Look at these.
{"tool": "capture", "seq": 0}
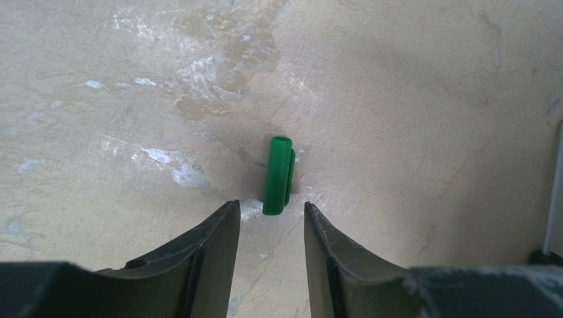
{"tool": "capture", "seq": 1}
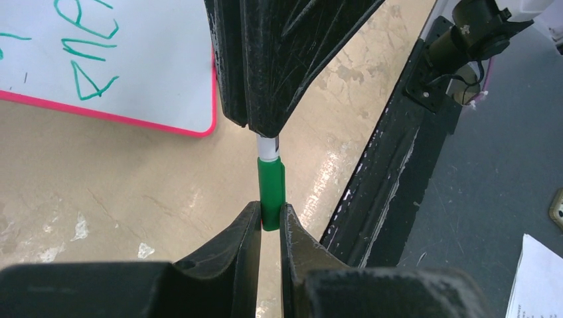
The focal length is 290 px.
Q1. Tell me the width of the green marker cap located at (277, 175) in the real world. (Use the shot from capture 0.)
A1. 15 mm

